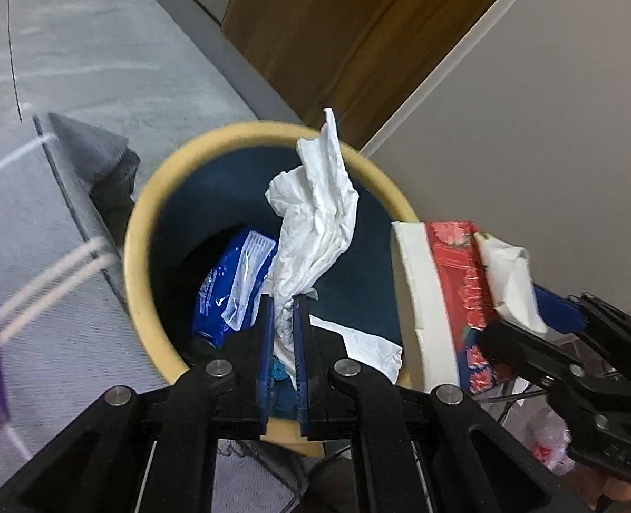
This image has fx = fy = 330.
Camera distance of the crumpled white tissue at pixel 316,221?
0.118 m or so.

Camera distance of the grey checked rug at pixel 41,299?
0.162 m or so.

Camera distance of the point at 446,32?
0.289 m or so.

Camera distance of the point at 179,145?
0.510 m or so.

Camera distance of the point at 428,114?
0.266 m or so.

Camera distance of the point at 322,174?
0.126 m or so.

